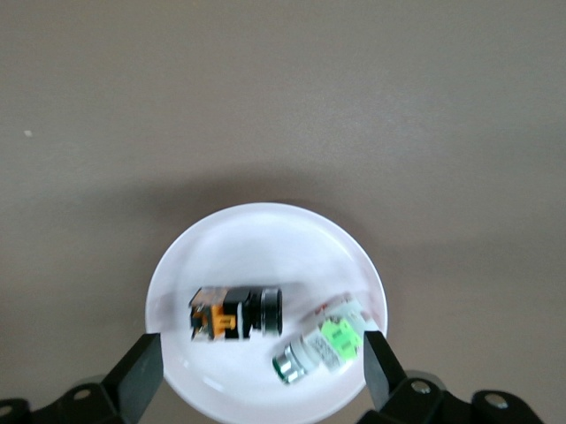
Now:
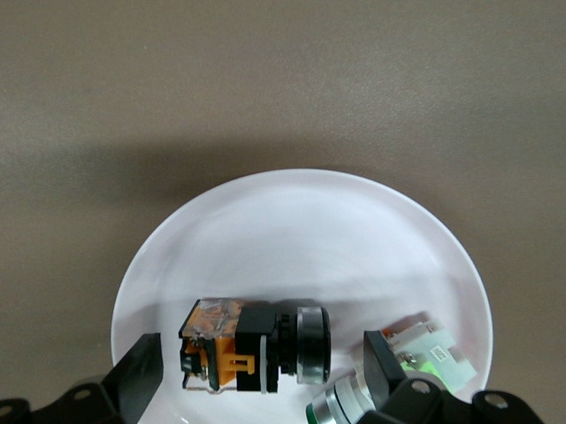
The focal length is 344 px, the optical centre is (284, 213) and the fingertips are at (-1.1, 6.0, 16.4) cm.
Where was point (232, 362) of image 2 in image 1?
[221, 321]
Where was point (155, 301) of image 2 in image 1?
[173, 289]
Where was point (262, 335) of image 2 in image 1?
[239, 303]
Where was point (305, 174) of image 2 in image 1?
[267, 206]
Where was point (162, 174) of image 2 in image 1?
[176, 205]
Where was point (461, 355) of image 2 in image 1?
[368, 316]
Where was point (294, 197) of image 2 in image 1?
[261, 219]
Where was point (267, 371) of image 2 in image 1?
[243, 326]
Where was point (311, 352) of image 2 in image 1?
[269, 315]
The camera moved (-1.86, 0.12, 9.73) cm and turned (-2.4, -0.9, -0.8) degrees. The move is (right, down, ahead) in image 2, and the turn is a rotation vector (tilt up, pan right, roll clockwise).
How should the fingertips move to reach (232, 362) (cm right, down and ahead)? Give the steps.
In image 1: (221, 321)
Lens distortion: small
With the camera's turn undone = (221, 321) rotated by (2.4, 0.9, 0.8) degrees = (226, 304)
Shift in y = 304 - 362 = -58 px
Pixels from centre = 304 - 213 = 91 px
Depth = (focal length * move down - pixels from centre * move ahead) / shift = (344 * 0.12 - 91 * 9.73) / (-58) = (41.28 - 885.43) / (-58) = -844.15 / (-58) = 14.6 cm
Right of the camera = (x - centre x) * depth / focal length = (232 - 284) * 14.6 / 344 = -2.2 cm
Down from the camera = (y - centre y) * depth / focal length = (362 - 213) * 14.6 / 344 = 6.3 cm
Offset = (right, down, depth) - fingertips = (-2.2, 6.3, 14.6) - (-1.1, 6.0, 16.4) = (-1.1, 0.3, -1.8) cm
Would the fingertips close on that exact spot? yes
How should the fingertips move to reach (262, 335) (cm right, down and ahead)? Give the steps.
In image 1: (239, 303)
Lens distortion: small
With the camera's turn undone = (239, 303) rotated by (2.4, 0.9, 0.8) degrees = (244, 287)
Shift in y = 287 - 335 = -48 px
Pixels from centre = 287 - 213 = 74 px
Depth = (focal length * move down - pixels from centre * move ahead) / shift = (344 * 0.12 - 74 * 9.73) / (-48) = (41.28 - 720.02) / (-48) = -678.74 / (-48) = 14.1 cm
Right of the camera = (x - centre x) * depth / focal length = (262 - 284) * 14.1 / 344 = -0.9 cm
Down from the camera = (y - centre y) * depth / focal length = (335 - 213) * 14.1 / 344 = 5.0 cm
Offset = (right, down, depth) - fingertips = (-0.9, 5.0, 14.1) - (-1.1, 6.0, 16.4) = (0.2, -1.0, -2.3) cm
Would the fingertips close on that exact spot? maybe
